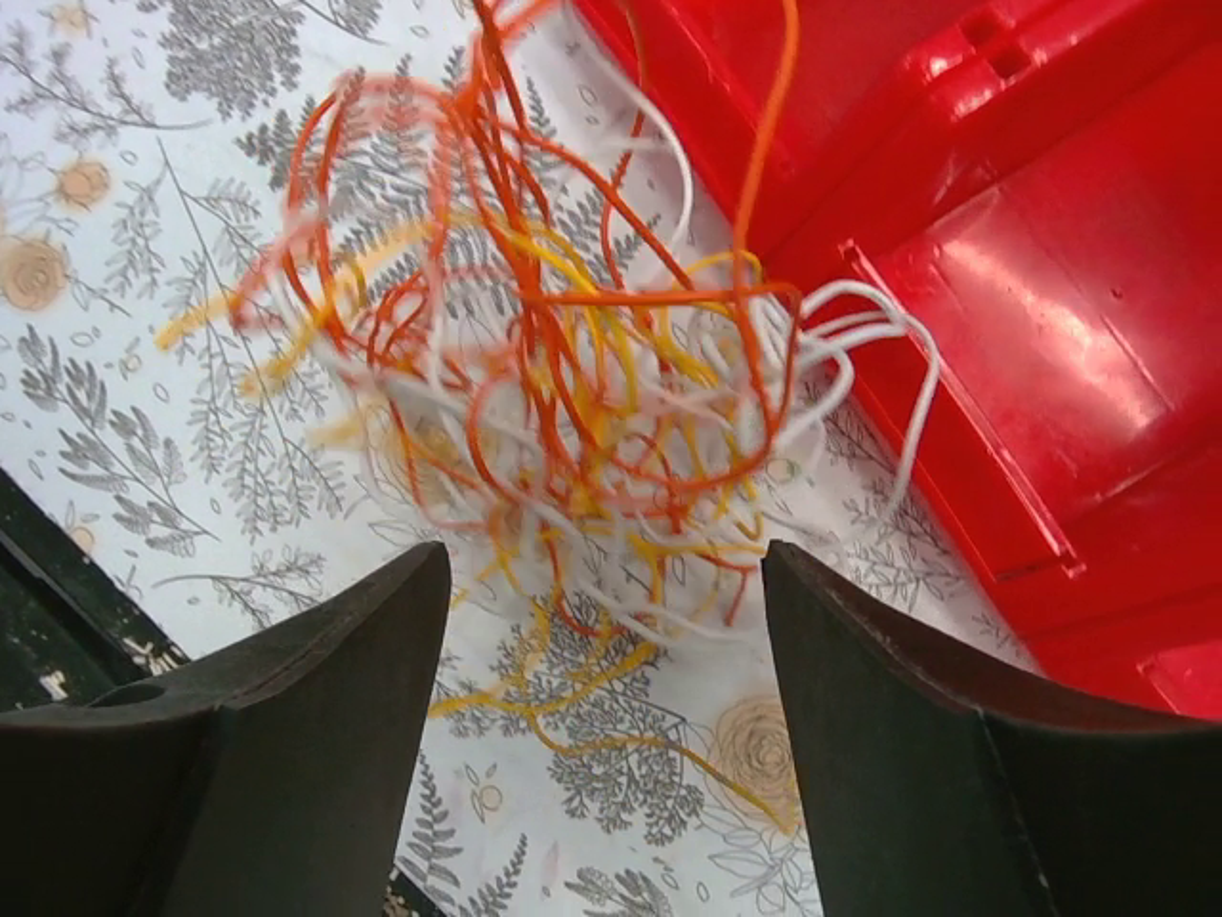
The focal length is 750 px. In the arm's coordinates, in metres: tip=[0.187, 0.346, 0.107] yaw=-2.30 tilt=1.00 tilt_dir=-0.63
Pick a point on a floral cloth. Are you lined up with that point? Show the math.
Floral cloth: at (149, 123)
Spot straight below the gripper: (651, 561)
Error right in the picture ≈ -0.188 m
Error up in the picture ≈ 0.162 m
Picture right, in the arm's axes = (cos(yaw), sin(yaw)) = (cos(-2.30), sin(-2.30)) = (-0.666, -0.746)
Picture up, in the arm's axes = (-sin(yaw), cos(yaw)) = (0.746, -0.666)
Move = error right × picture right + error up × picture up = -0.188 × (-0.666, -0.746) + 0.162 × (0.746, -0.666) = (0.246, 0.032) m
Goal = tip + move = (0.187, 0.346) + (0.246, 0.032) = (0.433, 0.378) m
Length of the move = √(0.246² + 0.032²) = 0.248 m
Lined up (within 0.02 m)? 0.248 ≥ 0.02, so no
